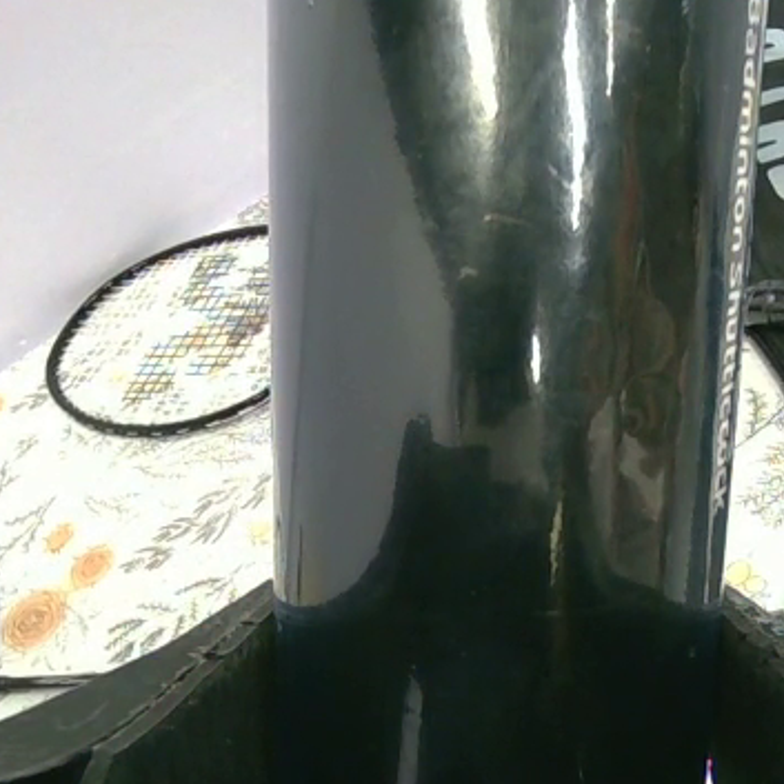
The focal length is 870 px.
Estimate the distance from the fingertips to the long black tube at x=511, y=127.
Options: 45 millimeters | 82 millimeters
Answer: 82 millimeters
